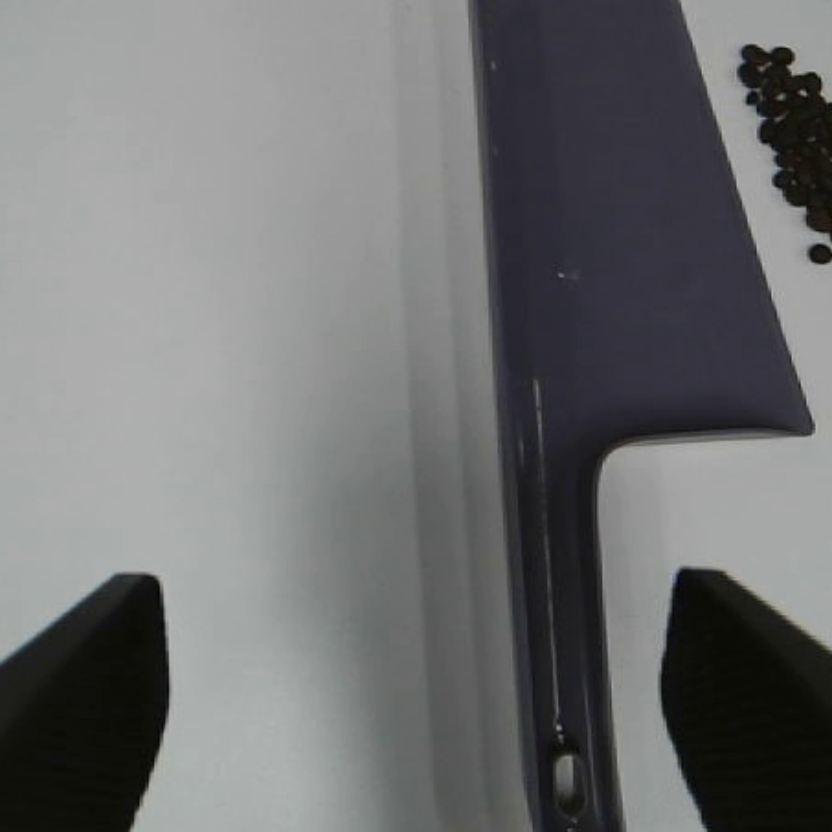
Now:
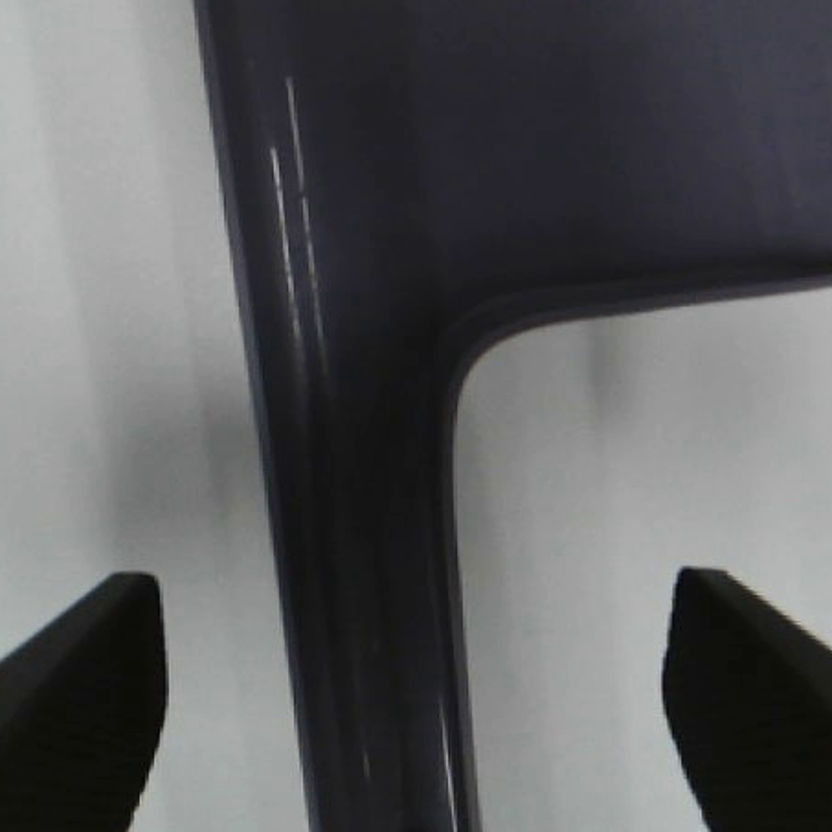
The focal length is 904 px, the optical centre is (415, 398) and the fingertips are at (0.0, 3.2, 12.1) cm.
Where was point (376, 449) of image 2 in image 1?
[557, 505]
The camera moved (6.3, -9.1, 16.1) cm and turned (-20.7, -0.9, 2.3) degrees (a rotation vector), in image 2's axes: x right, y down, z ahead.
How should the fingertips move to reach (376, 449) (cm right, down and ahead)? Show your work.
Same point in image 1: (557, 505)
Lens distortion: small
Corrected for the turn = (557, 505) rotated by (20.7, 0.9, -2.3) degrees = (573, 167)
Shift in y = 167 − 449 = -282 px
Pixels from centre = 167 − 398 = -231 px
Depth = (focal length × move down − pixels from centre × move ahead) / shift = (904 × (-9.1) − (-231) × 16.1) / (-282) = (-8226.4 − (-3719.1)) / (-282) = -4507.3 / (-282) = 16.0 cm
Right of the camera = (x − centre x) × depth / focal length = (376 − 415) × 16.0 / 904 = -0.7 cm
Down from the camera = (y − centre y) × depth / focal length = (449 − 398) × 16.0 / 904 = 0.9 cm
Offset = (right, down, depth) − fingertips = (-0.7, 0.9, 16.0) − (0.0, 3.2, 12.1) = (-0.7, -2.3, 3.9) cm
Is that point where the fingertips would close? no
